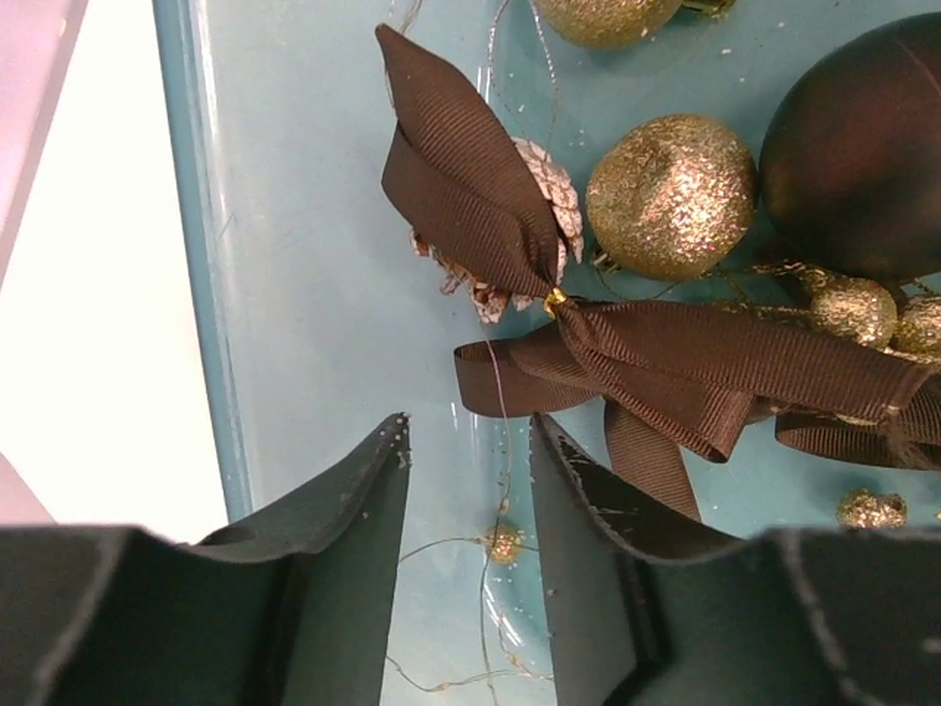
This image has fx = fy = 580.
Quick check: width of the pierced gold bauble at (671, 194)? Measure in mm.

37 mm

What's the depth of the pierced gold bauble at (671, 194) in this frame? Measure in mm.

120 mm

